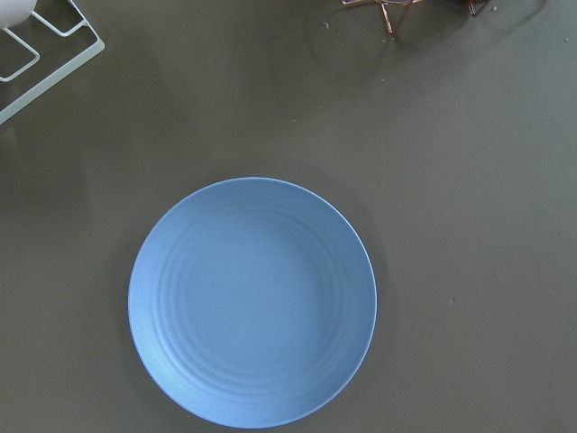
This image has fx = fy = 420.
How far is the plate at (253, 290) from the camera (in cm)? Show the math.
Physical span ~ 22.9 cm
Opposite edges: (128, 308), (375, 296)
Span in pixels = sqrt((375 - 128)**2 + (308 - 296)**2) = 247 px
Depth = focal length * physical span / span in pixels = 420 * 22.9 / 247 = 38.9 cm
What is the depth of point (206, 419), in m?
0.380
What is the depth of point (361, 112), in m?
0.428
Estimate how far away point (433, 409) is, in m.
0.402
